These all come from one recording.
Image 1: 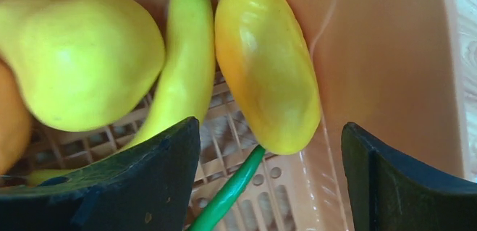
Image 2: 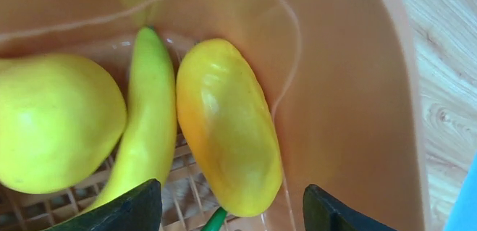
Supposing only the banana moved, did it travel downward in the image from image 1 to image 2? yes
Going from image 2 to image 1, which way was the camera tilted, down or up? down
